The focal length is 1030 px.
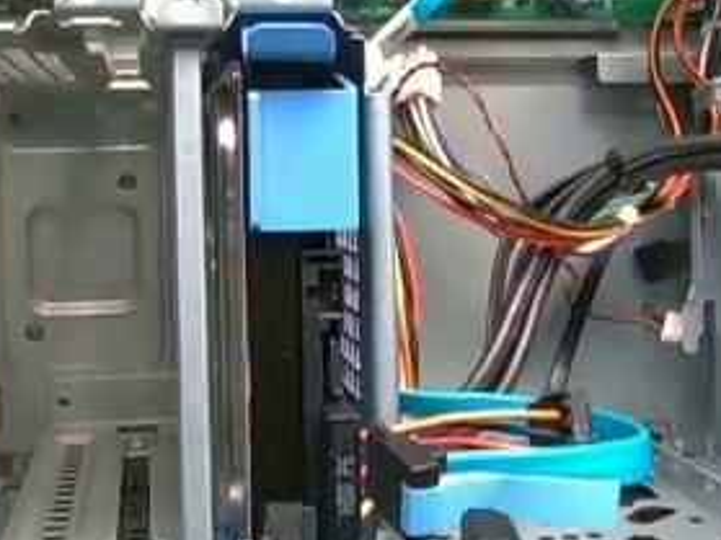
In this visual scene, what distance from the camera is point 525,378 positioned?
368 millimetres

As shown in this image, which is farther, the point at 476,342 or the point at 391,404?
the point at 476,342

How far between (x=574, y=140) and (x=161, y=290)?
15.5 centimetres

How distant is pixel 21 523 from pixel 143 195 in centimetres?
12.4

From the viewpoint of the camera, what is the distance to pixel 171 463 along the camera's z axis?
11.88 inches

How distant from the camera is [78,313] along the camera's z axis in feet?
1.110

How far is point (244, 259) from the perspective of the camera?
194 millimetres

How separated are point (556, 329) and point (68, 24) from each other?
0.228 m

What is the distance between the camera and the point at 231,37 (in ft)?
0.619

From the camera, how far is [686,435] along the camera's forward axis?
0.388 m

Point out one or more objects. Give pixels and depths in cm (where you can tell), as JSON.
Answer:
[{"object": "disk", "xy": [308, 285], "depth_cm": 19.7}, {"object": "blue cable", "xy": [523, 461]}]

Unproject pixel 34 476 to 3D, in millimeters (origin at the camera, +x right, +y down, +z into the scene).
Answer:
(-91, 57, 286)

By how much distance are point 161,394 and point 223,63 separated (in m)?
0.175

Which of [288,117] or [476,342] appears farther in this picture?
[476,342]

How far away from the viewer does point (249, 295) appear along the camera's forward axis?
0.640ft

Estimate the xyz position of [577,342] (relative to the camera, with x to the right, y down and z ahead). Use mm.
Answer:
(77, 25, 375)

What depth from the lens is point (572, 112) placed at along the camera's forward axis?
365 millimetres
